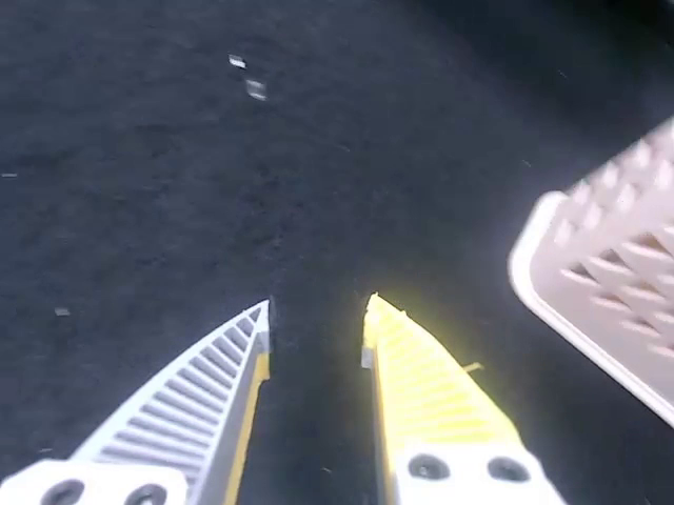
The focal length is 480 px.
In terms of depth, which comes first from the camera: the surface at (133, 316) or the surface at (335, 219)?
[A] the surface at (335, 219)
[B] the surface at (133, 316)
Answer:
[B]
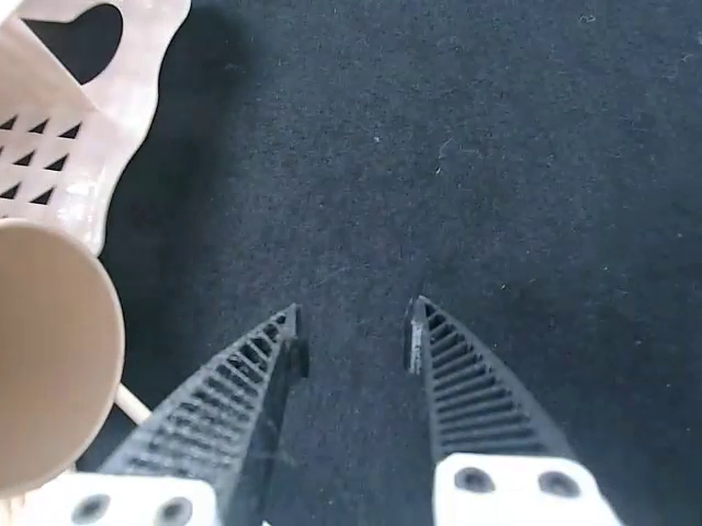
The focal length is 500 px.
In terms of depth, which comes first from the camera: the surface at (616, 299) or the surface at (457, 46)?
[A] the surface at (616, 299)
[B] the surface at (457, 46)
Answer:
[A]
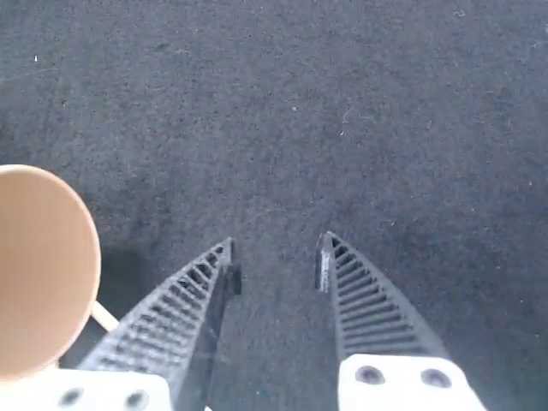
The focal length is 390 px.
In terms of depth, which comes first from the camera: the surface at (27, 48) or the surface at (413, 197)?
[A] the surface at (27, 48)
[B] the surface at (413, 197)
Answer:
[B]
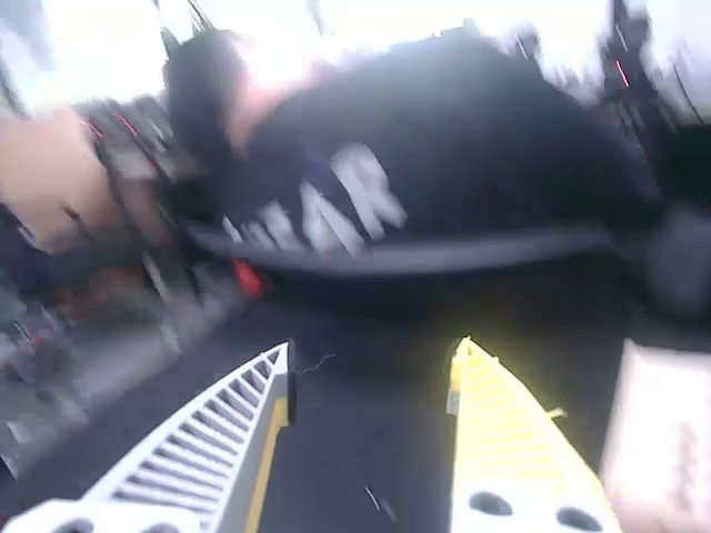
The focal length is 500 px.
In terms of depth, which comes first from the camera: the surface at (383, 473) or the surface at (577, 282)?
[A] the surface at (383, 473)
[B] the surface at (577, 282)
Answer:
[A]
